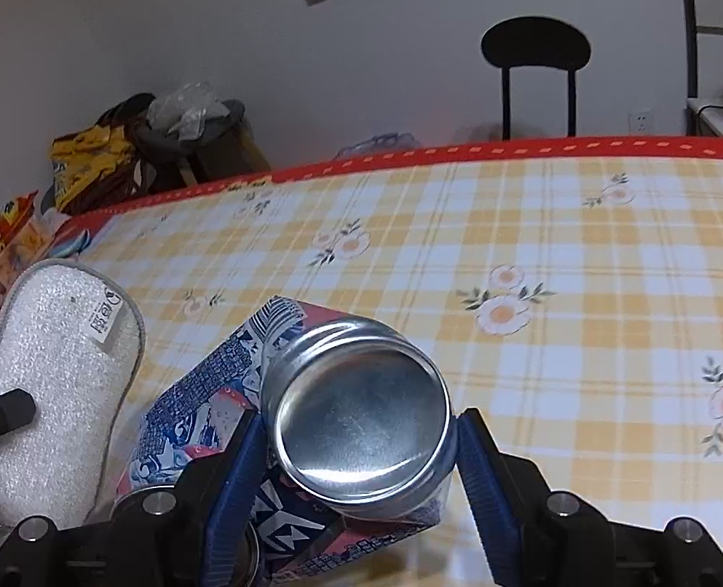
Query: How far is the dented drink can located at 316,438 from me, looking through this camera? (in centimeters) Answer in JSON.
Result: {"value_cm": 11.2}
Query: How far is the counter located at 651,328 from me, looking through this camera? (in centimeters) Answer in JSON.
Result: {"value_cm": 25.9}
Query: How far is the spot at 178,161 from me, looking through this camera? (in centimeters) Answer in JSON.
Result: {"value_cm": 119.7}
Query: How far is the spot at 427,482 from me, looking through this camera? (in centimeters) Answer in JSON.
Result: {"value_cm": 10.7}
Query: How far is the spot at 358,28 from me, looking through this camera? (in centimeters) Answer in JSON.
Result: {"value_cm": 109.0}
